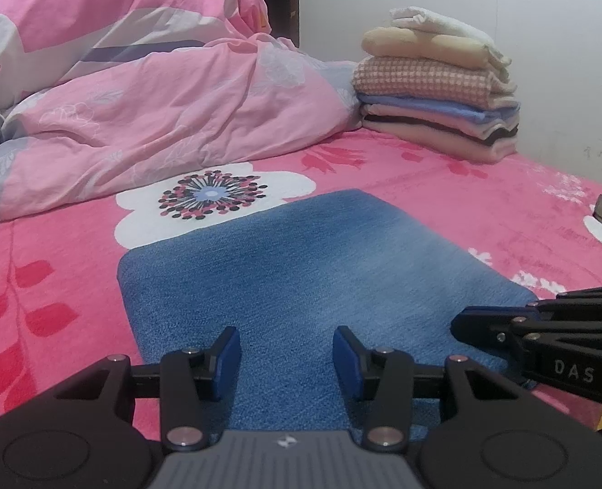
### From this vantage point, how far off is the point at (x=352, y=239)?
It's about 23.7 cm away.

### If I'm looking through this camera, how far away is the point at (x=240, y=375)?
It's about 14.5 cm away.

### Would you say the point at (x=195, y=318) lies more than 40 cm from where the camera is? (yes/no)
No.

### Please report the distance between the lens and the point at (x=333, y=212).
Roughly 25.8 cm.

### camera distance: the point at (x=493, y=423) less than the point at (x=120, y=66)? (yes/no)
Yes.

